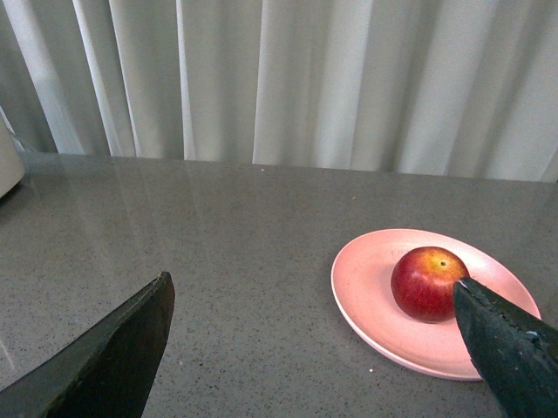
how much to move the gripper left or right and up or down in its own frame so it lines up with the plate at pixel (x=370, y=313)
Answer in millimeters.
It's 96 mm to the right and 225 mm down.
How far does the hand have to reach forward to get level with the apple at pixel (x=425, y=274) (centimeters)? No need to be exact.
20 cm.
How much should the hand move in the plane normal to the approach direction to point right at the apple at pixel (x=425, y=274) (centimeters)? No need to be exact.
Aligning the claw with the apple at pixel (x=425, y=274) in the gripper frame takes 14 cm to the right and 16 cm down.
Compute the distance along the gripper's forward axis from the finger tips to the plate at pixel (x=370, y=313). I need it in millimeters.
207 mm.
